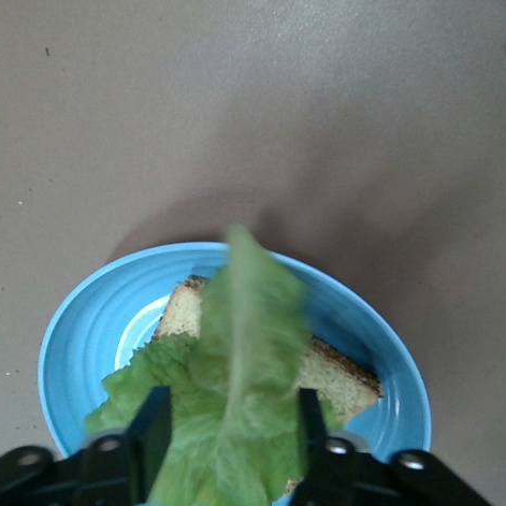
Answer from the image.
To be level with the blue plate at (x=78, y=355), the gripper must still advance 53 millimetres.
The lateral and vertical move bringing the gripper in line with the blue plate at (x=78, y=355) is 85 millimetres left and 4 millimetres up.
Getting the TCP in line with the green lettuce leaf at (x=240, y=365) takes 2 millimetres right and 22 millimetres up.
